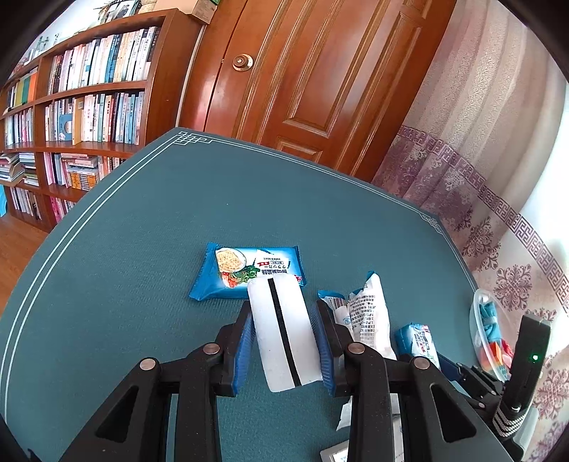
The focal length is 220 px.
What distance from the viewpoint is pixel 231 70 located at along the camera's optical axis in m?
0.570

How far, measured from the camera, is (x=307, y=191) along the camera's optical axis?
37.0 cm

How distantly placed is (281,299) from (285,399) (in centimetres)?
8.8

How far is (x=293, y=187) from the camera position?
36.3cm

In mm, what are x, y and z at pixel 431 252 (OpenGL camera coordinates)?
(308, -5, -391)

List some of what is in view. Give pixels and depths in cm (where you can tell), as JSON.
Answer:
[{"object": "blue cracker packet", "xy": [245, 272], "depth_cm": 18.6}, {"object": "green tabletop", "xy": [142, 249], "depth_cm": 18.6}, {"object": "clear tub", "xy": [477, 331]}, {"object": "white bag", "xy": [368, 320], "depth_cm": 16.5}]

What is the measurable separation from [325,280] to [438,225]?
0.499m

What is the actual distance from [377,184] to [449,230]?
321 millimetres

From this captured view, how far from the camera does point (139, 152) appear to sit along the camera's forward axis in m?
0.299

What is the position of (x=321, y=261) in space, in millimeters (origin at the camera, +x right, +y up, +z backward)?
(42, -13, -260)

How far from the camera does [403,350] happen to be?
18.9cm

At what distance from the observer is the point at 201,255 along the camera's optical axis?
0.684ft

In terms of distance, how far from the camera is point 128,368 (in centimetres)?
11.2

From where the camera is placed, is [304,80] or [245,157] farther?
[304,80]

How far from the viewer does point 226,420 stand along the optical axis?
0.114m

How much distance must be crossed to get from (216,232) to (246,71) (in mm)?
704

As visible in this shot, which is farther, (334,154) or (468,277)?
(334,154)

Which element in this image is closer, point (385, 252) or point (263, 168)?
point (385, 252)
